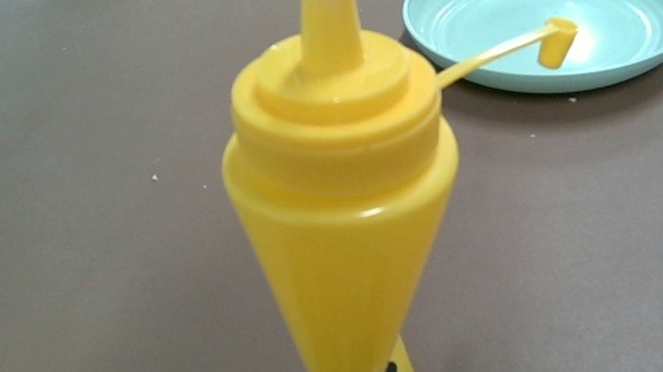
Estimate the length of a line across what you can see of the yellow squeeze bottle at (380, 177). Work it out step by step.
Physical size ≈ 3.8 cm
Edge pixels: (243, 224), (456, 152)
Size in pixels = √((456 − 243)² + (224 − 152)²) = 225 px
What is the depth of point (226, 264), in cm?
27.1
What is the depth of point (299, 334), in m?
0.106
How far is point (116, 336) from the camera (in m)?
0.249
